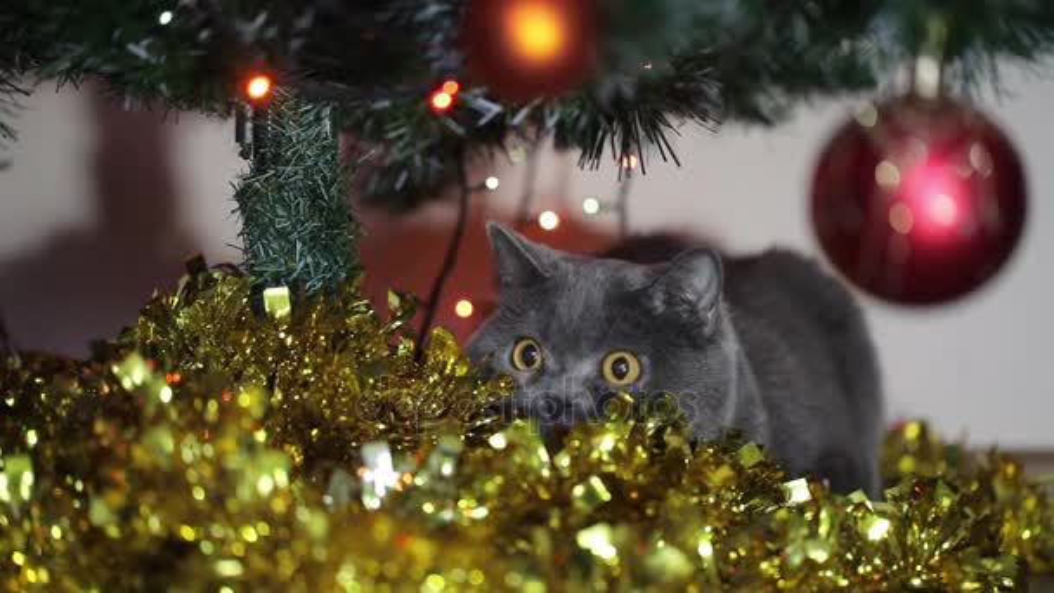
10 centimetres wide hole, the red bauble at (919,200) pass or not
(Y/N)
Y

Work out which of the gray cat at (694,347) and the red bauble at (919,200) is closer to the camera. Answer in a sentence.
Of the gray cat at (694,347) and the red bauble at (919,200), the lower depth value goes to the red bauble.

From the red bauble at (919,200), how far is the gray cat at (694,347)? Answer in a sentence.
Between the red bauble at (919,200) and the gray cat at (694,347), the distance is 5.2 inches.

